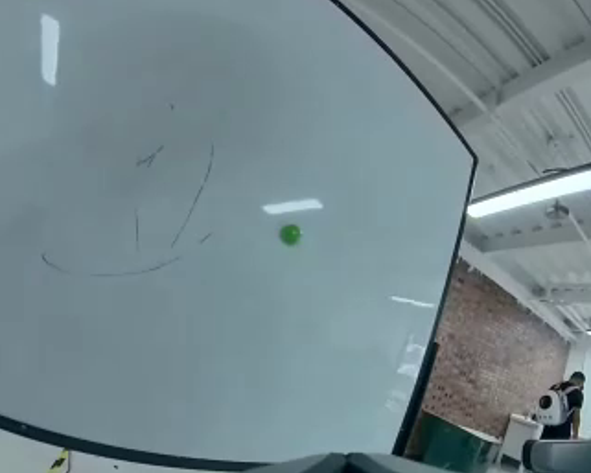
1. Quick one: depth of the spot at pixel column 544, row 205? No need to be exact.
6 feet
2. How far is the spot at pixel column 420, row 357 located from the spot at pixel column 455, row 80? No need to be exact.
6 feet
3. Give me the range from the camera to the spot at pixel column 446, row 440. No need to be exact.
7 feet
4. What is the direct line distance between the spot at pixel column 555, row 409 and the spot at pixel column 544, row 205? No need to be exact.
8 feet
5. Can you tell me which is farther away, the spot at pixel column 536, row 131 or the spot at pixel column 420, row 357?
The spot at pixel column 536, row 131
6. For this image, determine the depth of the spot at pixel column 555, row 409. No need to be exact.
6 feet
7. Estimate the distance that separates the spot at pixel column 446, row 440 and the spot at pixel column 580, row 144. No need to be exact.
10 feet
